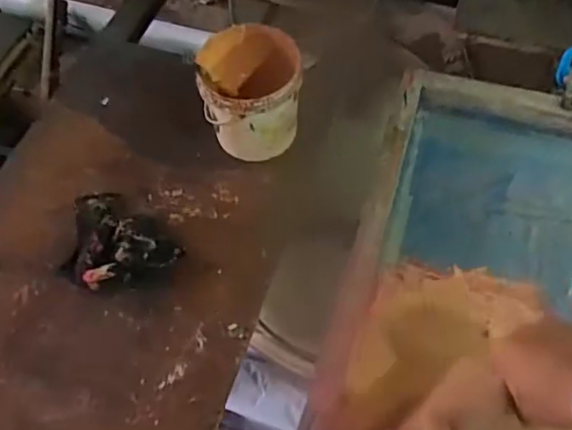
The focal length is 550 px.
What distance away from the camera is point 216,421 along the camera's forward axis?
581mm

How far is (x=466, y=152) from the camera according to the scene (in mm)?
741

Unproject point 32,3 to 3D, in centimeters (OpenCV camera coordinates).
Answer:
(-107.1, -89.2, 234.3)

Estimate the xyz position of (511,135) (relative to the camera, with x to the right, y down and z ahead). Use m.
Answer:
(0.305, -0.108, 0.747)

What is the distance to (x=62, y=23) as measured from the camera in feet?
7.105

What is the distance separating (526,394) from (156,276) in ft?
1.327

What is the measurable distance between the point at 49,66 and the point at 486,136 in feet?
6.360

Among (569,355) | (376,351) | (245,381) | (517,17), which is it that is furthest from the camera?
(245,381)

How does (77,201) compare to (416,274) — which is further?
(77,201)

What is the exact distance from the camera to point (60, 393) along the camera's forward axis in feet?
1.975

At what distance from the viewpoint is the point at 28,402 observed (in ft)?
1.978

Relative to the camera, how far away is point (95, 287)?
640 mm

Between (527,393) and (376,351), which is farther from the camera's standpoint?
(376,351)

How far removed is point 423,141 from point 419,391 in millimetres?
336

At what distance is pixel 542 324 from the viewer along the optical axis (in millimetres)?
471

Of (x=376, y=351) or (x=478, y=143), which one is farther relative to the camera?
(x=478, y=143)

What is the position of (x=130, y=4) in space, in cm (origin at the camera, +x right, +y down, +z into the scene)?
(-28.2, -38.0, 100.3)

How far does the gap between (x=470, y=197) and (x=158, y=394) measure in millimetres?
444

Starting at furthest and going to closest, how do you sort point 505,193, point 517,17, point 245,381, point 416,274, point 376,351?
point 245,381 > point 517,17 > point 505,193 > point 416,274 > point 376,351

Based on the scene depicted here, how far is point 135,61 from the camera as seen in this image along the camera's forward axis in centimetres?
98.6

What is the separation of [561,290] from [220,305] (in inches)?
15.24

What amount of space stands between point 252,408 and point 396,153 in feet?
2.610

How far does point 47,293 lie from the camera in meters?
0.653
